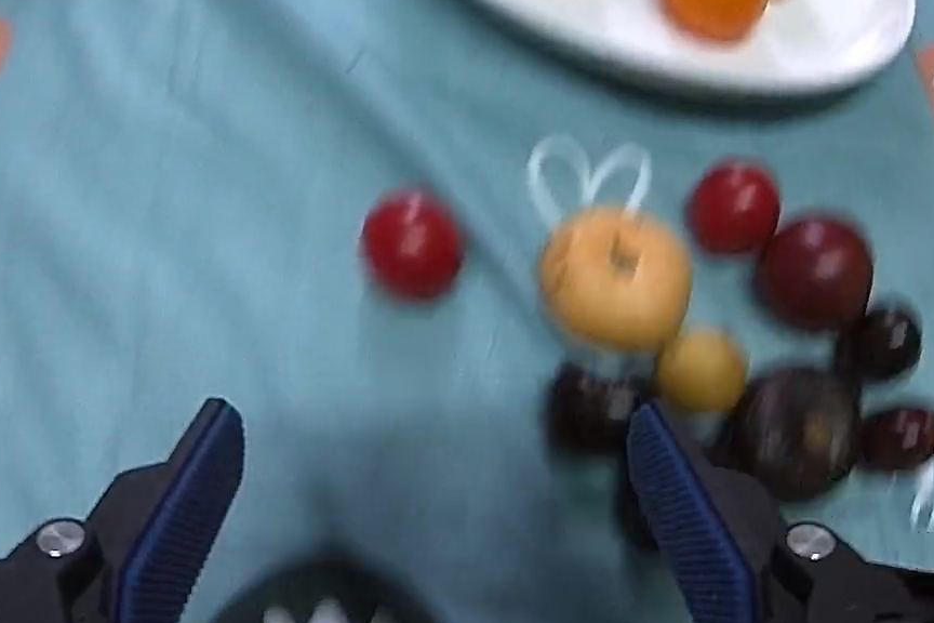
In the image, should the white oval plate near <844, 23> move up or down to reach the dark purple fruit near <898, 437>?
Answer:
down
Is the 1.4 centimeters opening of the gripper wide enough for the red tomato near <412, 242>?
Answer:
no
To be horizontally centred in the wrist-camera photo, does the dark purple fruit near <898, 437> need to move right or left?
Answer:
left
In comparison with the red tomato near <412, 242>, is the white oval plate near <844, 23> positioned left or right in the photo?
Answer:
right
is the white oval plate near <844, 23> farther from the camera than the dark purple fruit near <898, 437> or closer? one word please
Answer:
farther
is the red tomato near <412, 242> down or up from the white oval plate near <844, 23> in the frame
Answer:
down
